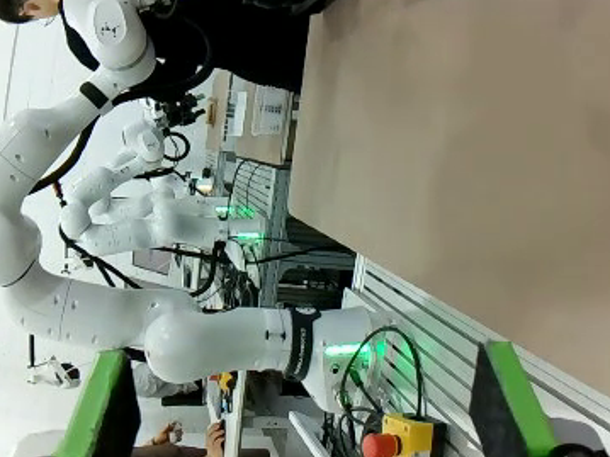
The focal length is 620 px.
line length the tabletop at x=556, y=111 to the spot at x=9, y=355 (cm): 491.2
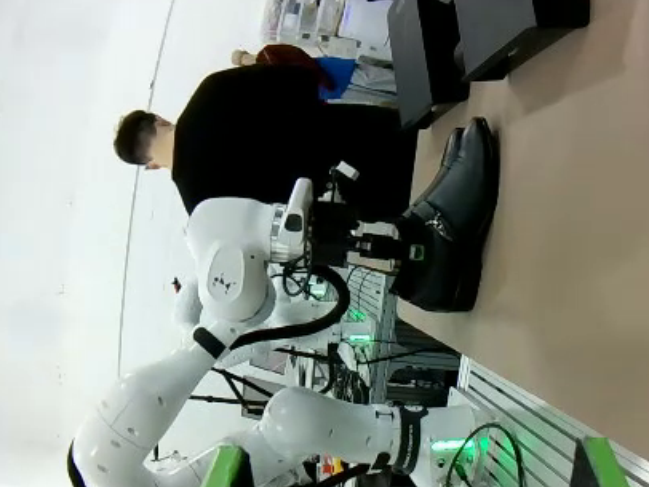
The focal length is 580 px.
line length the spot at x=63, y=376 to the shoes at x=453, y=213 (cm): 461.2
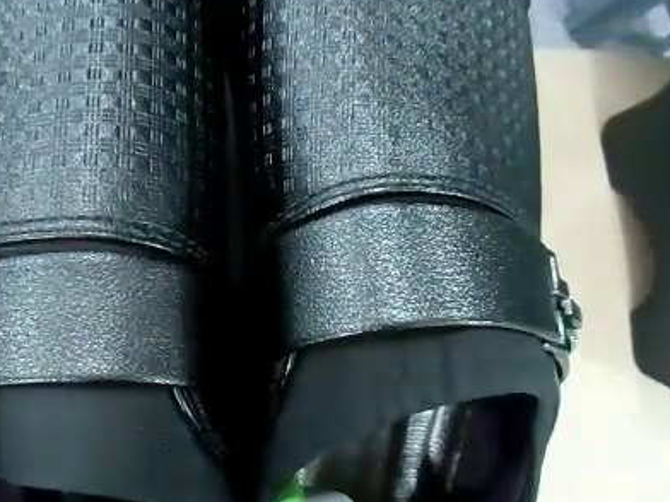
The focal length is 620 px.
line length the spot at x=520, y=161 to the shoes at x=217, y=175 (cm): 6.4
